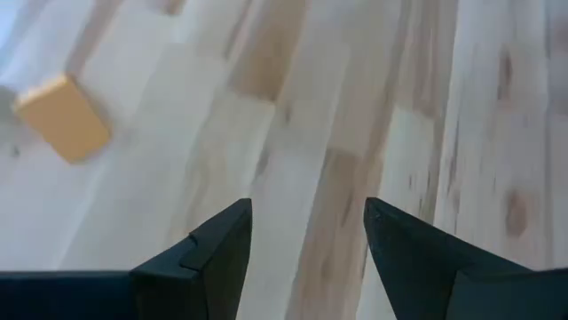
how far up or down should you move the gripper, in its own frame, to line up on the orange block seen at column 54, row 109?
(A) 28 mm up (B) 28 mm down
(A)
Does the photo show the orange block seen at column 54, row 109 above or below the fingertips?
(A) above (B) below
(A)
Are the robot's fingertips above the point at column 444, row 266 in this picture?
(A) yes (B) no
(A)
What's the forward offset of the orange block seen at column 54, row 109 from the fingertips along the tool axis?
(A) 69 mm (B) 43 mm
(A)
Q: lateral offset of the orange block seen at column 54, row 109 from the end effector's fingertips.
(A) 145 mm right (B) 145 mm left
(B)
